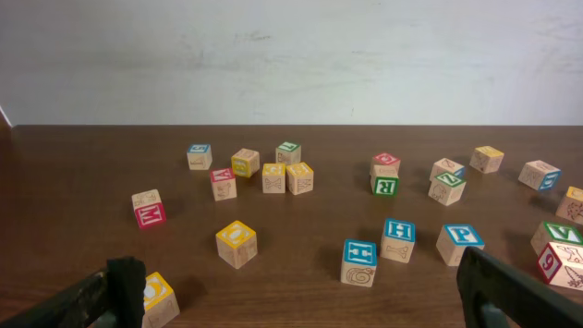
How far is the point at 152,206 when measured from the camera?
350 mm

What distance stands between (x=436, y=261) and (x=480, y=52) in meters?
0.446

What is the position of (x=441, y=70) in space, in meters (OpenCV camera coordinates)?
(0.289, -0.180, 0.576)

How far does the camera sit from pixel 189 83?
0.581 meters

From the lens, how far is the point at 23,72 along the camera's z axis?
0.566 m

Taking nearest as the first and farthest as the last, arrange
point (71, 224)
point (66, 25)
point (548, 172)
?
point (71, 224) → point (548, 172) → point (66, 25)

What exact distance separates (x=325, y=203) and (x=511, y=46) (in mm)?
483

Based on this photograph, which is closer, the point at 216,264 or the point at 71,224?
the point at 216,264

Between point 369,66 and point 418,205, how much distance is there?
0.975 feet

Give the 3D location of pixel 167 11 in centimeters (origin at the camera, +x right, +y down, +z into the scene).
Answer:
(-21.5, -26.4, 51.7)

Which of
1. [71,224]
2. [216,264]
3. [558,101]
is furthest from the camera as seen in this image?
[558,101]

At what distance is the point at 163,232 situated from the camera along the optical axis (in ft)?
1.147

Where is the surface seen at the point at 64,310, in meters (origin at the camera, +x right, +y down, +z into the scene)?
(-0.049, 0.032, 0.064)

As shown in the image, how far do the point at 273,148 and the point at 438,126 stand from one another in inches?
14.13

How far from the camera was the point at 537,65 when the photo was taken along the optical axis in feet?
1.881

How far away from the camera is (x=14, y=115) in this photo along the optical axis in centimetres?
60.9

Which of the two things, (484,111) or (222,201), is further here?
(484,111)

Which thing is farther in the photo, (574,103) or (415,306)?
(574,103)

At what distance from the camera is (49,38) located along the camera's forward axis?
0.537 meters

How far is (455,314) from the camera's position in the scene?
0.263m

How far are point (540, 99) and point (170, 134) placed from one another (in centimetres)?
75.0

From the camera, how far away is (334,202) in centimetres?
40.1

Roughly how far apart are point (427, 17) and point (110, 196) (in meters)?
0.588
